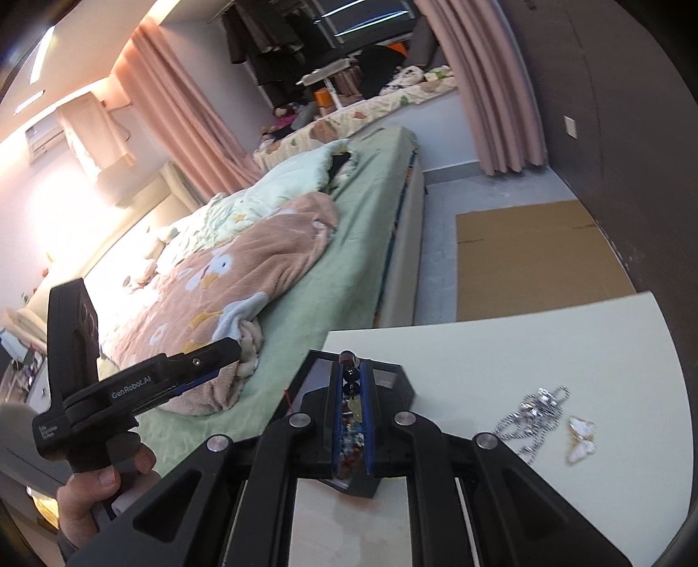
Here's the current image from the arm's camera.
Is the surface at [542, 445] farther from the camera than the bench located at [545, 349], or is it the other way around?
The bench located at [545, 349].
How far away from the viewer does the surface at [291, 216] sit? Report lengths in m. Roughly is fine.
0.59m.
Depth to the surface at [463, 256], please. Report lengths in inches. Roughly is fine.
40in.
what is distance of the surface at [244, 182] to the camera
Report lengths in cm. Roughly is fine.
184cm.
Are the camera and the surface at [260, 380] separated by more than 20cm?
Yes.
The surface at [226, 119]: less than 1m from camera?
No.
